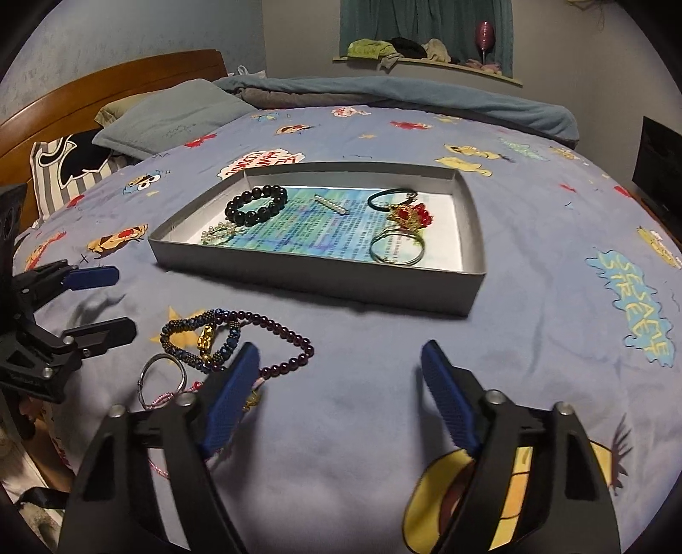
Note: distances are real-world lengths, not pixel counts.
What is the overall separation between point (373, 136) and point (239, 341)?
1.835 feet

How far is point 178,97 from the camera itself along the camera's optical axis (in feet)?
2.533

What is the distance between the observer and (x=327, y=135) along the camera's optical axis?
0.569 m

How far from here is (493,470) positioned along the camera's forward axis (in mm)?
41

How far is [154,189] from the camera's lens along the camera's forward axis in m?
0.411

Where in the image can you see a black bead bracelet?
(256, 205)

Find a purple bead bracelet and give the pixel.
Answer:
(294, 341)

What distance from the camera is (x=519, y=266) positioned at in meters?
0.184

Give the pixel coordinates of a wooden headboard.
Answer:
[107,81]

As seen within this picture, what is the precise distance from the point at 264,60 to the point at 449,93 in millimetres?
1885

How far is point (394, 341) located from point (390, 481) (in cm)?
7.8

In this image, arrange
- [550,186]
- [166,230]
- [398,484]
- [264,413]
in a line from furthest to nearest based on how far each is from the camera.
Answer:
[550,186], [166,230], [264,413], [398,484]

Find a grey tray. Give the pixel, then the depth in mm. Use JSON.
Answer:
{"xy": [324, 279], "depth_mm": 167}

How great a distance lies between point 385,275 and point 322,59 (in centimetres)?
246.6

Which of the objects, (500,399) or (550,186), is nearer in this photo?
(500,399)

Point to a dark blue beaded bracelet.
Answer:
(188, 328)

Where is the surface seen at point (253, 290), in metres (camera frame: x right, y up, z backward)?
(-0.062, -0.008, -0.189)

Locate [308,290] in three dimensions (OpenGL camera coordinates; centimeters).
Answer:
(-2.0, -0.8, -18.0)

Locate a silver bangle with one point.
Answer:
(162, 375)

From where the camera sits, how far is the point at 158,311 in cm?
18.2

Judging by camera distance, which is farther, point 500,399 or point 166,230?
point 166,230

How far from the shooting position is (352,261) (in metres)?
0.149

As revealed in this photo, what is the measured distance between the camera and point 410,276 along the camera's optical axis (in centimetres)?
14.4
